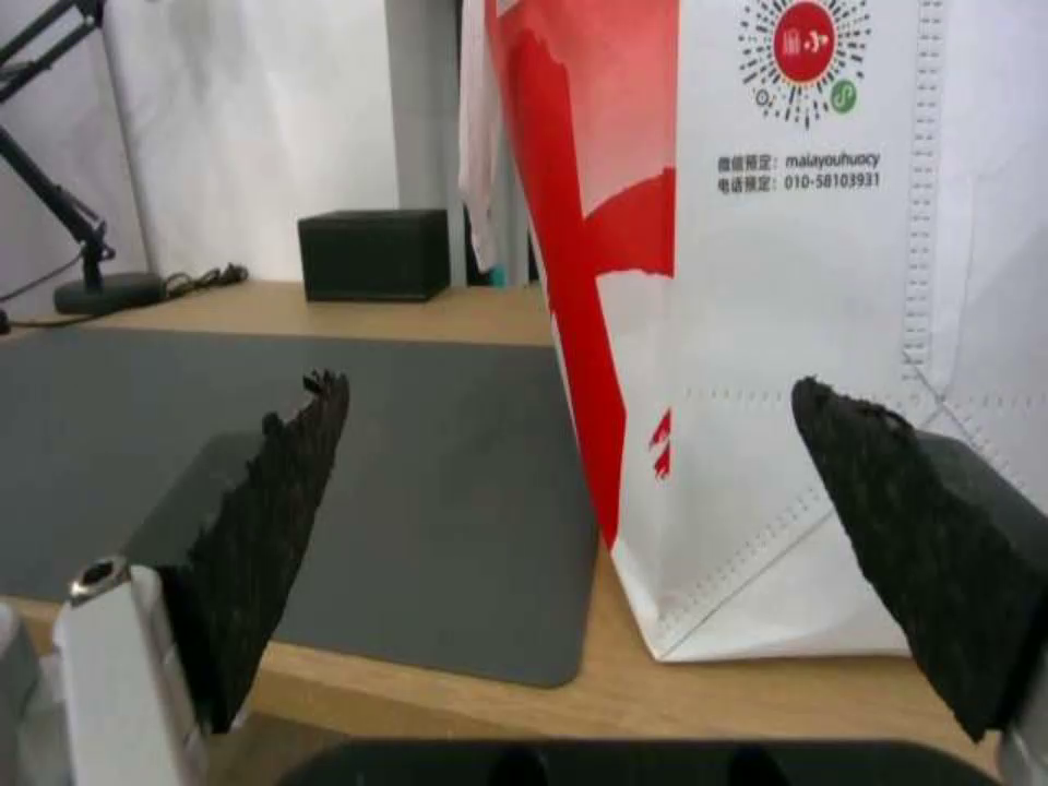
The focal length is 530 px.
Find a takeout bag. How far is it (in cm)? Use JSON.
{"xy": [781, 192], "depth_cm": 21.3}
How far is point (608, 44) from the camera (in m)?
0.221
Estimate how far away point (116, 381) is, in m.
0.586
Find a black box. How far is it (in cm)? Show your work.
Location: (361, 254)
Endpoints: (302, 257), (449, 255)
Size in the image = sqrt((449 - 302)^2 + (257 - 255)^2) = 147 px
Physical size ≈ 22.5 cm
Distance = focal length * physical size / size in the image = 530 * 22.5 / 147 = 81.1 cm
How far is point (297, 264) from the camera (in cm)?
96.5
